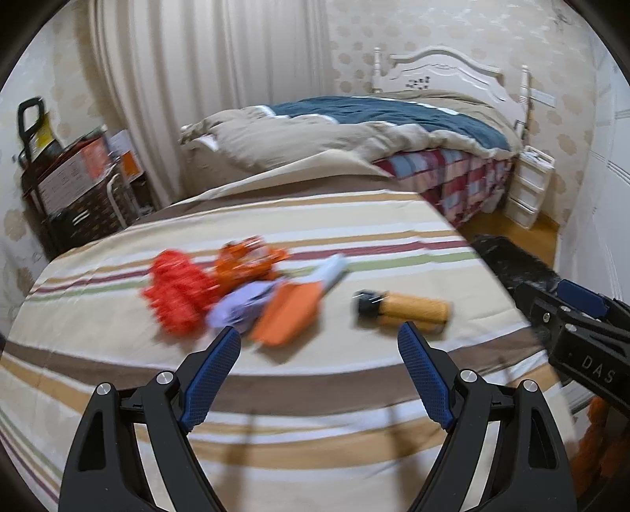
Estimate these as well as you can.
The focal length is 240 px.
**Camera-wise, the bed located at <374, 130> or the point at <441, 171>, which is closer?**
The bed located at <374, 130>.

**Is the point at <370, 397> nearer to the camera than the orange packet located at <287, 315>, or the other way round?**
The point at <370, 397>.

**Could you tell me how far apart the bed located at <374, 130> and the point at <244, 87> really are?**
1.649 m.

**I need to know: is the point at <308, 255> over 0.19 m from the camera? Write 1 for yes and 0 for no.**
1

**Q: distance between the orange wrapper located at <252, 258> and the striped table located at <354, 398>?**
0.127 m.

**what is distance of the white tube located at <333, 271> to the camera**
0.203 m.

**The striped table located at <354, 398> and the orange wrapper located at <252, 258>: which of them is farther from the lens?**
The orange wrapper.

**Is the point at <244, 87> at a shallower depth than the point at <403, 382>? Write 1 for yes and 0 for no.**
0

